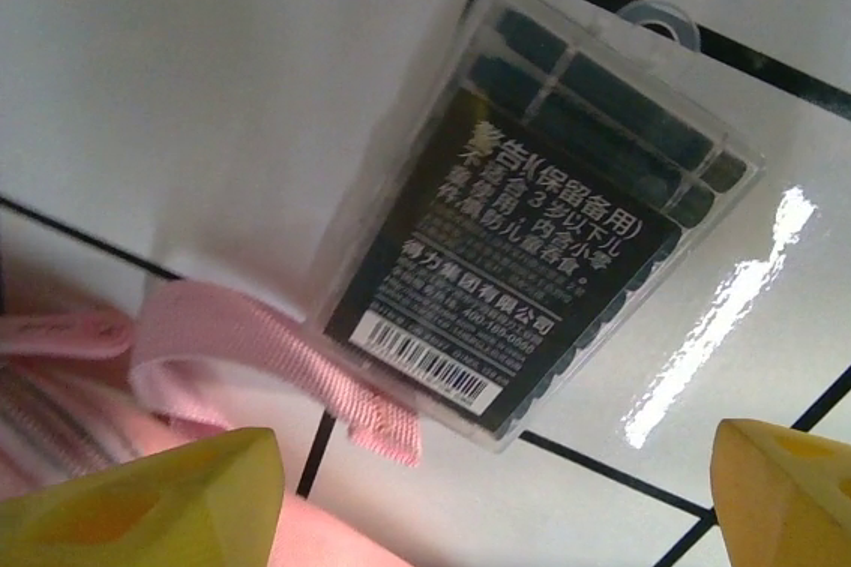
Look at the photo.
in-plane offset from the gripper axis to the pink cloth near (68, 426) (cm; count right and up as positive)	(-9.8, -2.8)
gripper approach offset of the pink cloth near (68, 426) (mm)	35
